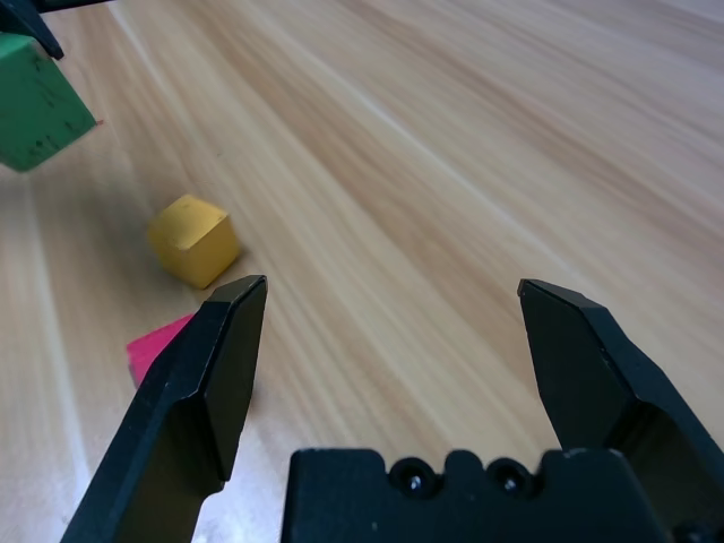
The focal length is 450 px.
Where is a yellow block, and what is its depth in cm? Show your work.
Location: (192, 238)
Edge pixels: (165, 209), (225, 269)
Span in the image = sqrt((225 - 165)^2 + (269 - 209)^2) = 85 px
Physical span ≈ 5.4 cm
Distance from the camera = focal length * physical span / span in the image = 450 * 5.4 / 85 = 28.6 cm
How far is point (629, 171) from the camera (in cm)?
34.6
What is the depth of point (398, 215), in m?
0.33
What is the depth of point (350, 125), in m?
0.41
